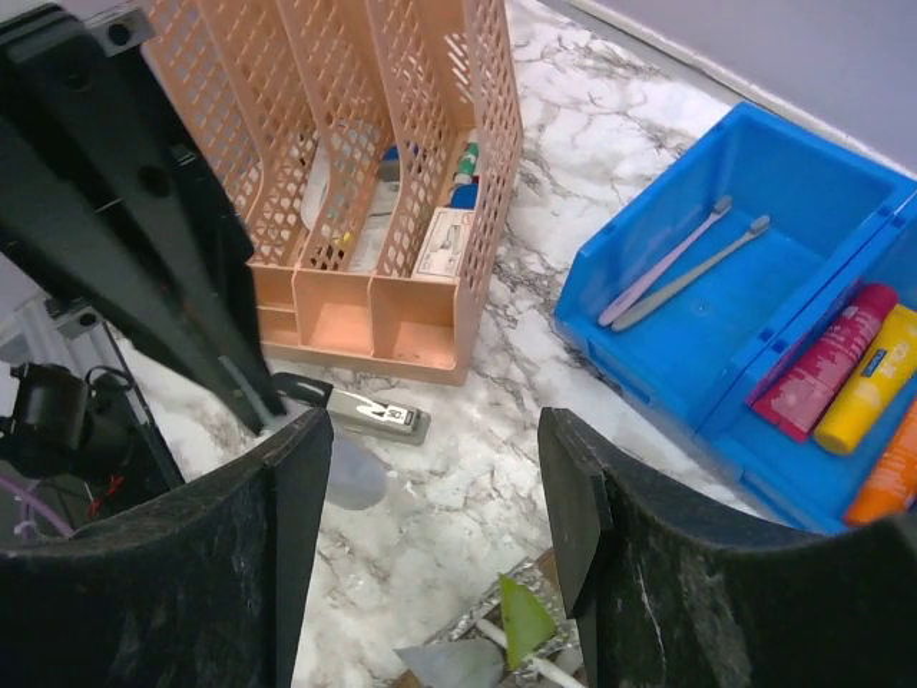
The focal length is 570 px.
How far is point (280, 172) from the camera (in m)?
0.62
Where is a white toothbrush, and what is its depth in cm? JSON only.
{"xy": [632, 316], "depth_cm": 52.2}
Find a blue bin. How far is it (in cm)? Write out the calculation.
Position in the image: (826, 197)
Endpoints: (612, 380), (817, 137)
Size in the image = √((817 − 612)² + (380 − 137)²) = 318 px
Real size ≈ 25.2 cm
Distance = focal length × real size / size in the image = 570 × 25.2 / 318 = 45.2 cm
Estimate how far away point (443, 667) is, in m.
0.30
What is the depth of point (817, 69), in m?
0.56
